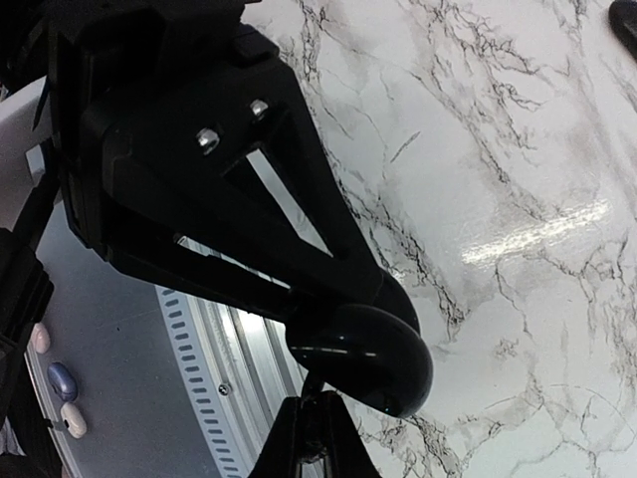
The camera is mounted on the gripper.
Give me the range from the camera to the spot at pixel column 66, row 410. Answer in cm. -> 36.0
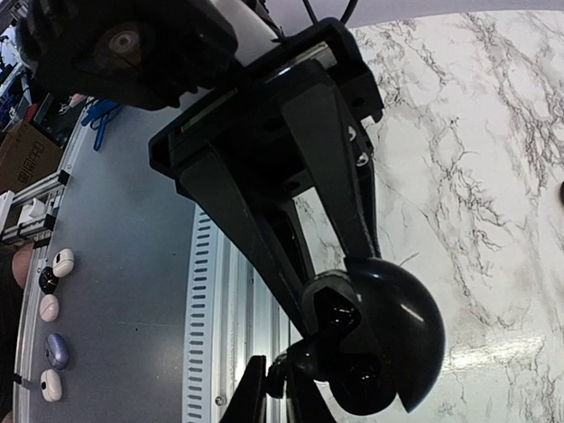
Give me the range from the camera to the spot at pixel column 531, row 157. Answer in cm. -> 27.8
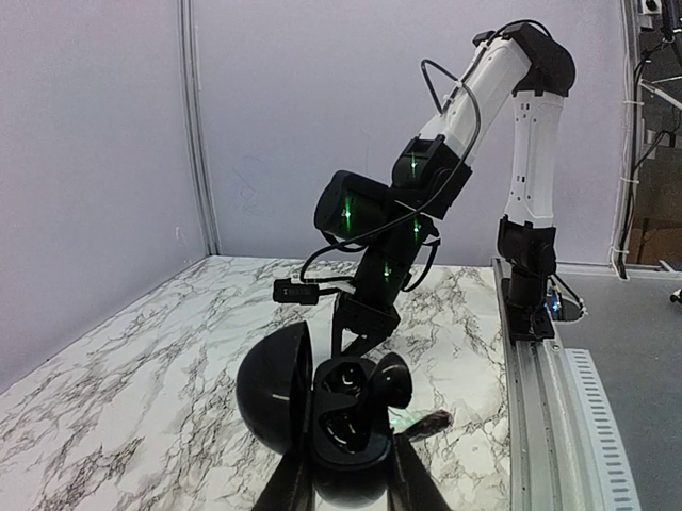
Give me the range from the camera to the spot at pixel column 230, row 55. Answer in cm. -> 75.6
